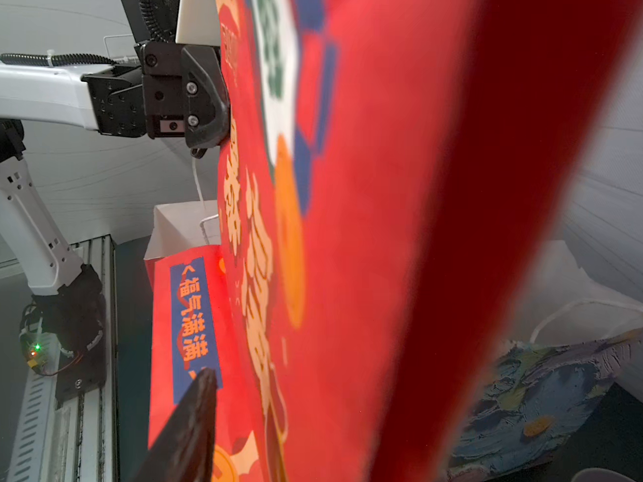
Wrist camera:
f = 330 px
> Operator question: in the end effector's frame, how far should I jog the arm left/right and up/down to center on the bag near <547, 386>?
right by 268mm and down by 216mm
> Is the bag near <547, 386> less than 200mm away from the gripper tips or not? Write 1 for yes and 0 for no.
0
